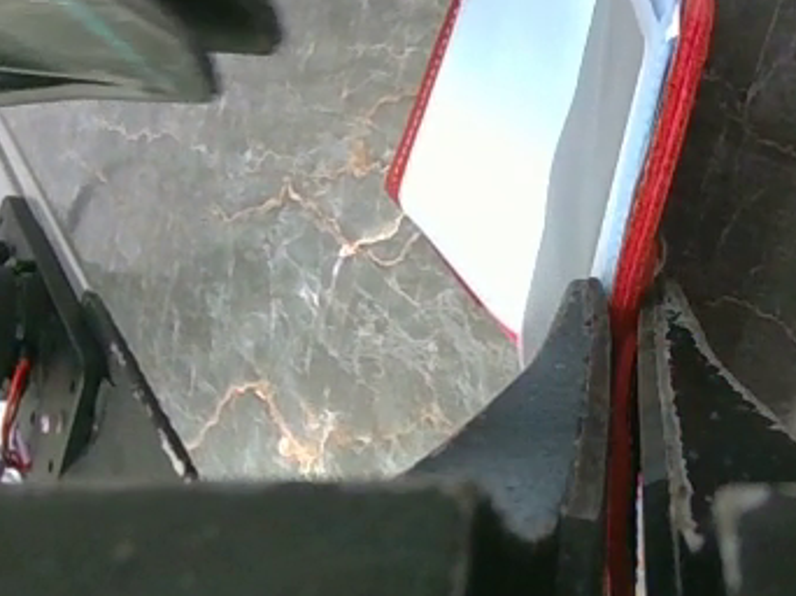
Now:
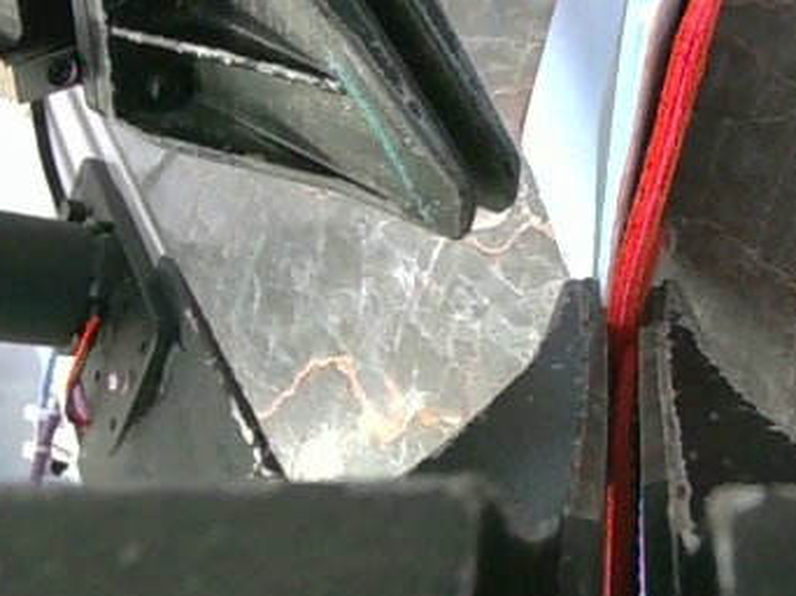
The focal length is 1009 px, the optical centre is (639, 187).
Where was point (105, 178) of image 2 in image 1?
[26, 215]
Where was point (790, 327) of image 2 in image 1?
hidden
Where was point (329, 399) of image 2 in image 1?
[250, 425]
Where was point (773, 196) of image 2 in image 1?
hidden
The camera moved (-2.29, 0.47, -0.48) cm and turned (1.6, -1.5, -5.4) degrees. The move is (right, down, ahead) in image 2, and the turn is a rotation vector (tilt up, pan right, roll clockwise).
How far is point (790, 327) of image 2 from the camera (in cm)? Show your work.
Same point in image 1: hidden, so can't triangulate
Estimated depth ≈ 20.5 cm
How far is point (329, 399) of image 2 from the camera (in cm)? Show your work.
Same point in image 1: (250, 425)
Lens distortion: small
With the camera's turn undone = (250, 425) rotated by (-1.6, 1.5, 5.4) degrees = (256, 416)
Parallax in x = 256 - 329 = -73 px
Pixels from centre = 256 - 639 = -383 px
Depth = (focal length · move right - pixels from centre · move ahead) / parallax = (1009 · (-2.29) - (-383) · (-0.48)) / (-73) = (-2310.61 - 183.84) / (-73) = -2494.45 / (-73) = 34.2 cm
